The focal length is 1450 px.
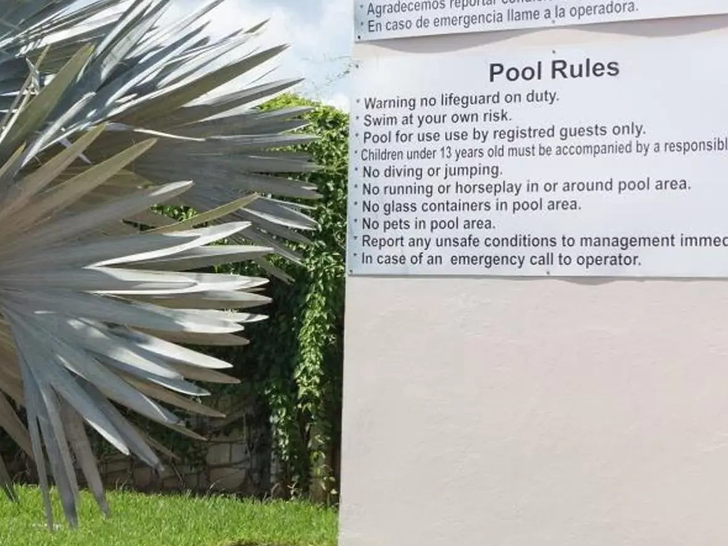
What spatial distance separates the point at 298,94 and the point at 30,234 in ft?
44.4

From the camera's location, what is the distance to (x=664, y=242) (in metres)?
6.47

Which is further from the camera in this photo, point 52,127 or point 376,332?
point 376,332

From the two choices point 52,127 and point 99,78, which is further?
point 99,78

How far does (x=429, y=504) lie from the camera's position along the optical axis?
6833mm

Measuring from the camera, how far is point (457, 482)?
6799 mm

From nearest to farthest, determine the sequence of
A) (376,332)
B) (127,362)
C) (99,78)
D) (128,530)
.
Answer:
(127,362)
(99,78)
(376,332)
(128,530)

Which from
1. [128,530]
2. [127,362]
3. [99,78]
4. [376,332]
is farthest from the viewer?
[128,530]

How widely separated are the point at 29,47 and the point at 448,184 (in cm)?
224

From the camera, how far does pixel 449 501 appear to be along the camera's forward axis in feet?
22.3

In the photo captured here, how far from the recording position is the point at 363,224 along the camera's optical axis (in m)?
7.06

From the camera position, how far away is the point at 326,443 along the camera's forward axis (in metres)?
10.2

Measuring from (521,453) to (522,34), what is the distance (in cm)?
192

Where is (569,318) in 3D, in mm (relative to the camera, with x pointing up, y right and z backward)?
(-206, 913, -6630)

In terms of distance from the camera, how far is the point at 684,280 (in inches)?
253

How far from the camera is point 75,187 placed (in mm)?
3777

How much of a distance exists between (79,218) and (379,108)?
3.30 metres

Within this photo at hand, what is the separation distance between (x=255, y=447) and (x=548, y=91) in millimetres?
4896

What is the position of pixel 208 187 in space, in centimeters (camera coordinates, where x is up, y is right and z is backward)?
(32, -58, -542)

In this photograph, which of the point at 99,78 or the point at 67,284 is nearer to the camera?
the point at 67,284

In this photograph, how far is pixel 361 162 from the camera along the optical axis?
7.05 m

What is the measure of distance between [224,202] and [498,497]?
6.87 feet

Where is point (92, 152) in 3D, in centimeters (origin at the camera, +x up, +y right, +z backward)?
(44, -99, -524)
